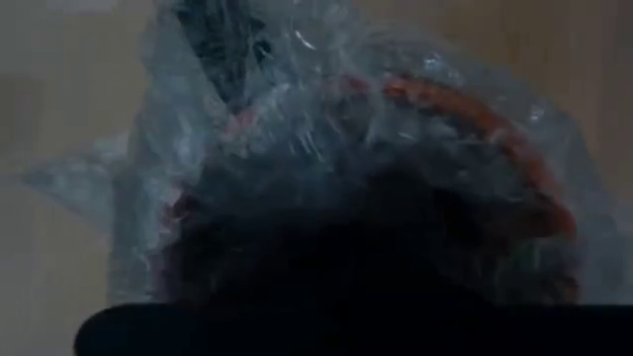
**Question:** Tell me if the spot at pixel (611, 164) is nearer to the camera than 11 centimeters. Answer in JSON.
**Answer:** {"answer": false}

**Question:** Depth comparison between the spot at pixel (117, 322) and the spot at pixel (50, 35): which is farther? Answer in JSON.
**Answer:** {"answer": "spot at pixel (50, 35)"}

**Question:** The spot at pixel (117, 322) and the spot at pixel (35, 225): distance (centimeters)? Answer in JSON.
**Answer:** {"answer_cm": 19.8}

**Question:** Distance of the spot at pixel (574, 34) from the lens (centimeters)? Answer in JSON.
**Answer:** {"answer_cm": 16.3}

